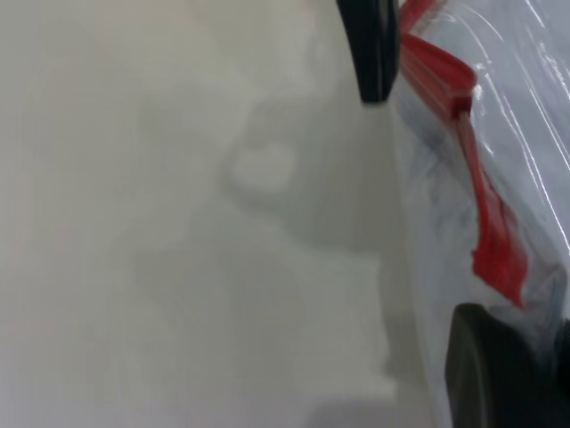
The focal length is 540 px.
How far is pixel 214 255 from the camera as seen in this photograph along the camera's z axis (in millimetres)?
270

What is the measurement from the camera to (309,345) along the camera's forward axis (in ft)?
0.817

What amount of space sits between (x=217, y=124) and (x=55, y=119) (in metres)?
0.096

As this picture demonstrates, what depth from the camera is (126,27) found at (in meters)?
0.327

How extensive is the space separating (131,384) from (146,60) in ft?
0.593

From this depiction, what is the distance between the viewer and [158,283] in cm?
27.0

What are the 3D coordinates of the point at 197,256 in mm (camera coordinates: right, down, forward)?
(-47, 18, 272)

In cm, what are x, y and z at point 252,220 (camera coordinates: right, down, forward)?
(-1.9, 0.0, 27.4)

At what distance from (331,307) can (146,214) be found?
0.355 ft

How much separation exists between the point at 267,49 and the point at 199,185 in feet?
0.290

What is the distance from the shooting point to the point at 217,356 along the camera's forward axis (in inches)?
9.98

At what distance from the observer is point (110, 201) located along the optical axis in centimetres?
29.0

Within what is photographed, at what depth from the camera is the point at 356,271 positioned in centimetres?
25.6

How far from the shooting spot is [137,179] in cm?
29.2

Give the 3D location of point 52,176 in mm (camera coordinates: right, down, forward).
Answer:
(-130, -24, 301)

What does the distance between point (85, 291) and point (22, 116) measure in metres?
0.117

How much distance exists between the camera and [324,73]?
29.6cm

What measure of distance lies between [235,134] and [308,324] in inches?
4.30
